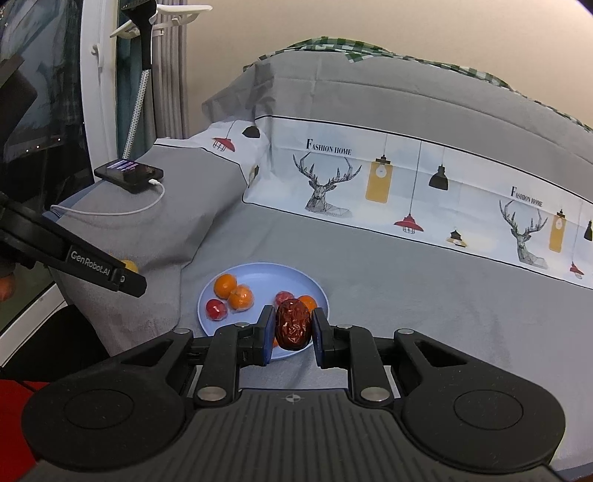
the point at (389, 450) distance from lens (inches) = 1.6
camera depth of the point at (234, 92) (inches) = 32.0
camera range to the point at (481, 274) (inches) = 20.9
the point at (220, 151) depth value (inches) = 25.3
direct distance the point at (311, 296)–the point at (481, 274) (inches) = 16.1
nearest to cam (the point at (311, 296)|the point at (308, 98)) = point at (311, 296)
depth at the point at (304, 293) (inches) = 18.1
